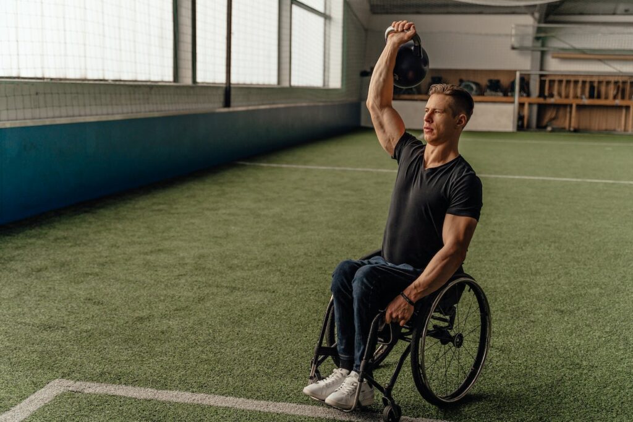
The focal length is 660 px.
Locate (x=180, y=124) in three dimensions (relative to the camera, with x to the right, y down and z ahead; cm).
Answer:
(-168, -107, 819)

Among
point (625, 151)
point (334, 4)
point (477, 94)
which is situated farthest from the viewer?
point (477, 94)

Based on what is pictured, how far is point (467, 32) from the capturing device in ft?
61.2

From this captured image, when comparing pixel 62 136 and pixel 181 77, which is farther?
pixel 181 77

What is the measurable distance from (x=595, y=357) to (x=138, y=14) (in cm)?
636

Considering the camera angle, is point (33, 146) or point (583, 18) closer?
point (33, 146)

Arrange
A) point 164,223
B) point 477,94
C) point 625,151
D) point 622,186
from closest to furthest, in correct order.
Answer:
point 164,223 < point 622,186 < point 625,151 < point 477,94

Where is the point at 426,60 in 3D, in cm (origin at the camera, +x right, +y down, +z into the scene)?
(44, -60, 264)

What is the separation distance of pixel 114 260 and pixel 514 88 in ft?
54.1

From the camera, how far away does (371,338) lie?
2141 millimetres

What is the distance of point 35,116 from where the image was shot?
5.70 meters

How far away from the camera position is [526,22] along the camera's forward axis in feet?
60.2

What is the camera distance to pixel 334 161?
32.6 ft

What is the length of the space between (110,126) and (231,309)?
3.95 meters

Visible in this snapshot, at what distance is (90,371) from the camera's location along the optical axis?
2623mm

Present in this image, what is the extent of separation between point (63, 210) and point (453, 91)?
4.49 metres

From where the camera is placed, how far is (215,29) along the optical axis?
375 inches

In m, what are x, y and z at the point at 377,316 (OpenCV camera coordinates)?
(0.20, 0.34, 2.14)

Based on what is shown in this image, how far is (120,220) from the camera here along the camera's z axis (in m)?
5.48

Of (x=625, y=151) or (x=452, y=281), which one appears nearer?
(x=452, y=281)

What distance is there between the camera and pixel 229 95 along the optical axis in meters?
9.57

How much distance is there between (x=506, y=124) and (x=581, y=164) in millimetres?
8720

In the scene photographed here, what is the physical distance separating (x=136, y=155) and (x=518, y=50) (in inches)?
553
